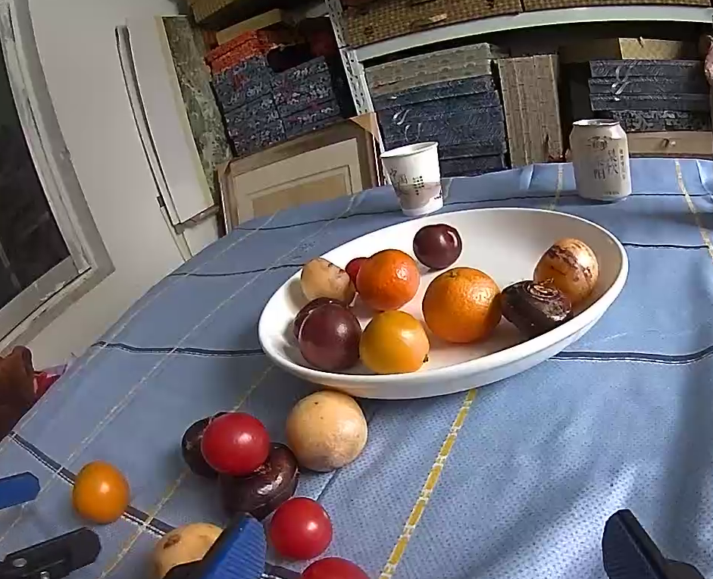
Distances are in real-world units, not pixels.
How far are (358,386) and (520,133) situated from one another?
4.262 feet

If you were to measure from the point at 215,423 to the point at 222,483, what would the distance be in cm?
3.2

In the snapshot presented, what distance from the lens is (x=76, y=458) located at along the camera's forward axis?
327 millimetres

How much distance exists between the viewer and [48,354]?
3.862 ft

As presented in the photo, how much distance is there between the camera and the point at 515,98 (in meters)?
1.266

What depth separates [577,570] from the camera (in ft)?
0.436

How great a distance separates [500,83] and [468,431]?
1.309 metres

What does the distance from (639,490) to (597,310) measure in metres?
0.096

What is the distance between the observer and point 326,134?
4.967 ft

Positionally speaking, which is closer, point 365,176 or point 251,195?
point 365,176

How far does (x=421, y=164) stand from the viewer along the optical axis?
21.82 inches

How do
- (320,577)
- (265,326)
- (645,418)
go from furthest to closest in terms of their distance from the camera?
1. (265,326)
2. (645,418)
3. (320,577)

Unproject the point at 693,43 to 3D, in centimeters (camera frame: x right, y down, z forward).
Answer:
(94.3, -83.2, 100.8)

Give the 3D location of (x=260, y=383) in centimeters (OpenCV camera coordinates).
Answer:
(-7.0, 6.5, 32.6)

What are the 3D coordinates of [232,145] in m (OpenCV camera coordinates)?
(-0.516, -0.599, 1.814)

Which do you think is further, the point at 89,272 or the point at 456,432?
the point at 89,272

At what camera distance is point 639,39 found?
1.029 metres

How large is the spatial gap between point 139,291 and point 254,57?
3.078 ft

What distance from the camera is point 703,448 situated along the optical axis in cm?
15.3

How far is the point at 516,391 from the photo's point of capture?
23.5 cm

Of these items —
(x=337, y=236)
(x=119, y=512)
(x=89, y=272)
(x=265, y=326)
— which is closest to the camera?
(x=119, y=512)

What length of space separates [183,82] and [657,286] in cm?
178.8
